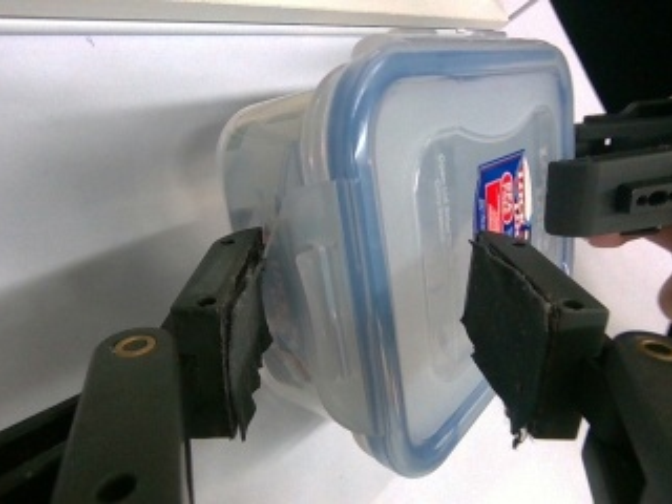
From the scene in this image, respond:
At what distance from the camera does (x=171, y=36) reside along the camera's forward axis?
0.148 metres

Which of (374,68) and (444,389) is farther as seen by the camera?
(444,389)

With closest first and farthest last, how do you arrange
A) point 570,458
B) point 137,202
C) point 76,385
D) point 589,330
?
point 589,330 < point 76,385 < point 137,202 < point 570,458

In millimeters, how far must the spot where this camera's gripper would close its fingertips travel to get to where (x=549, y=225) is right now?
66

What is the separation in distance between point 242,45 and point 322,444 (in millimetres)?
141

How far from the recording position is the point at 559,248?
173mm

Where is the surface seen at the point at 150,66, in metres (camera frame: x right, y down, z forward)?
(-0.058, -0.058, 0.139)

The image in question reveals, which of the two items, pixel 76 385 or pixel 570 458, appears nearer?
pixel 76 385

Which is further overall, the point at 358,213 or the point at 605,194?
the point at 605,194

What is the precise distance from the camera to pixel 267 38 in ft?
0.579

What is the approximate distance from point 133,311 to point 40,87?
6.4cm

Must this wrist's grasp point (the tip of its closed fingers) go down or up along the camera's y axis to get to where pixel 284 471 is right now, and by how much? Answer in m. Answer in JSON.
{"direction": "down", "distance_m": 0.054}

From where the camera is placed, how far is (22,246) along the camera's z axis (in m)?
0.103

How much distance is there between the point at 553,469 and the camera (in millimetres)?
210

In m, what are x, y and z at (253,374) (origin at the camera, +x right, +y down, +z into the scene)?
(-0.016, 0.023, 0.087)

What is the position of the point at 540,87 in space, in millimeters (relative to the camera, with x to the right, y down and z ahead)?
(65, -52, 145)

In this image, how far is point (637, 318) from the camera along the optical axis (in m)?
0.335

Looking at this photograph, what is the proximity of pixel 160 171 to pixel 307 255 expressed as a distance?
67mm

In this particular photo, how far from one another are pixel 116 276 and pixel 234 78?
0.273 feet

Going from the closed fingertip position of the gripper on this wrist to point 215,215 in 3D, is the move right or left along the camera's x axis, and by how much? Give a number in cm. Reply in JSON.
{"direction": "left", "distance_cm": 4.4}

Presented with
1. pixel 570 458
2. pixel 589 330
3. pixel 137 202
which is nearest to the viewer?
pixel 589 330

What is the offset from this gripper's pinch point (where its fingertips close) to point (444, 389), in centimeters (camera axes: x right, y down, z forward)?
(2.0, 2.7, 0.1)

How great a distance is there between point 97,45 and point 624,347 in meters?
0.148

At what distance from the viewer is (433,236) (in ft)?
0.329

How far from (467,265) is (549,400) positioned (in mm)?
46

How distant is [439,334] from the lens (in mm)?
108

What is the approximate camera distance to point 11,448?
6.0 centimetres
